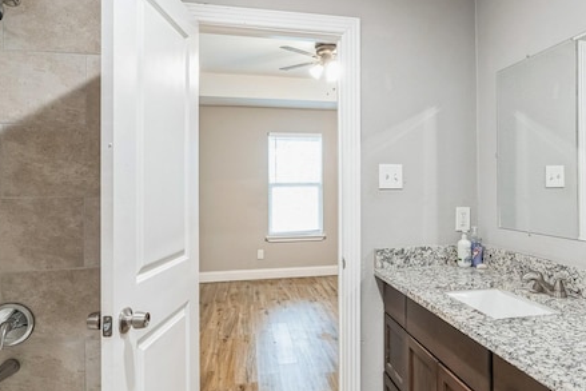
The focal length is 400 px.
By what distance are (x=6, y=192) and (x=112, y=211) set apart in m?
0.90

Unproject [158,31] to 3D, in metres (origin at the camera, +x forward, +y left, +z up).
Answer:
(1.47, 0.47, 0.58)

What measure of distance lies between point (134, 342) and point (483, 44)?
204 cm

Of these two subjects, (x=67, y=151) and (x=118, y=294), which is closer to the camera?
(x=118, y=294)

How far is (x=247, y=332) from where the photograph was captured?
3674 mm

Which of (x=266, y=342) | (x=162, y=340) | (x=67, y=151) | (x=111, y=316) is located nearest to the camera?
(x=111, y=316)

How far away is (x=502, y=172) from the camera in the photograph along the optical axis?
183cm

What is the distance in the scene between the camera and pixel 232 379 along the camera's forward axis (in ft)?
9.21

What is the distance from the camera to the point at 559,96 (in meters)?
1.47

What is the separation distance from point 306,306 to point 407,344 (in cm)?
286

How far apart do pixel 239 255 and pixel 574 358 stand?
16.3 ft

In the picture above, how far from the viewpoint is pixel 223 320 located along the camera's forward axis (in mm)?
4014

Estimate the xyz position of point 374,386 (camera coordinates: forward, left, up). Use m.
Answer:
(1.95, -0.42, -0.96)

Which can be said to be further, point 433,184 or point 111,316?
point 433,184

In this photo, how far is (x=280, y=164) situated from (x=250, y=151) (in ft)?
1.50

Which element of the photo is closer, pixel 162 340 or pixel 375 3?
pixel 162 340

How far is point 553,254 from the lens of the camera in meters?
1.50

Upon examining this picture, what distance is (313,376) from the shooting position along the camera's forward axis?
2783 mm

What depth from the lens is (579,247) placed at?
137 cm

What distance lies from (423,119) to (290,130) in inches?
147

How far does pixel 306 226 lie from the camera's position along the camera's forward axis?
573 centimetres

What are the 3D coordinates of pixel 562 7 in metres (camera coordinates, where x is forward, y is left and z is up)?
(1.44, -1.07, 0.75)

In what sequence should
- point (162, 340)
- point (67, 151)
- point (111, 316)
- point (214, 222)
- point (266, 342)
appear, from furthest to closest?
point (214, 222) > point (266, 342) > point (67, 151) > point (162, 340) > point (111, 316)
